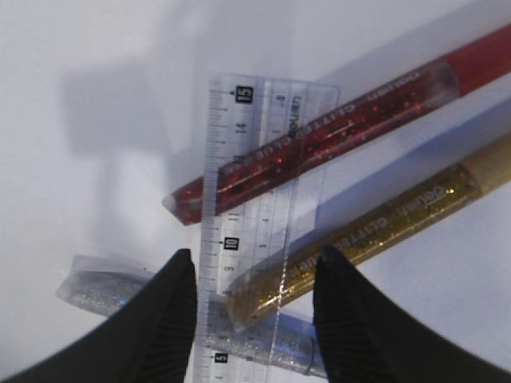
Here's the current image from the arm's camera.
1. How far must the jaws travel forward to reach the level of the gold pen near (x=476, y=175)? Use cm.
About 1.3 centimetres.
2. How far must I translate sideways so my jaws align with the gold pen? Use cm.
7.1 centimetres right.
